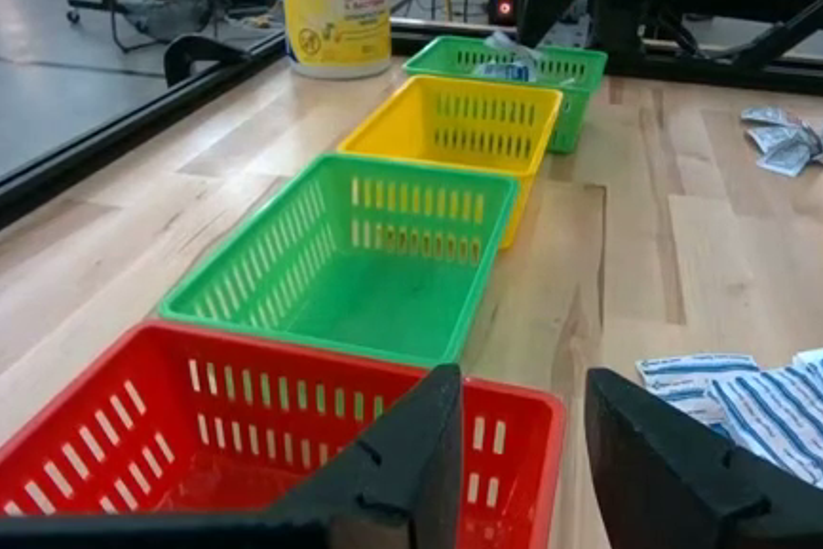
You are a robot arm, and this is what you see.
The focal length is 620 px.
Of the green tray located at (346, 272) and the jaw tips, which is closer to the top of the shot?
The green tray located at (346, 272)

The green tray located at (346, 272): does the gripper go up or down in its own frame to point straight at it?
Down

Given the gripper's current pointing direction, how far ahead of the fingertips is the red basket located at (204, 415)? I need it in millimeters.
119 mm

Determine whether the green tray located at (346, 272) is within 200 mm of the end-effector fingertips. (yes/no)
No

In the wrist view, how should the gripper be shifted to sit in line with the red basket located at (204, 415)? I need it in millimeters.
Left: 119 mm / down: 79 mm

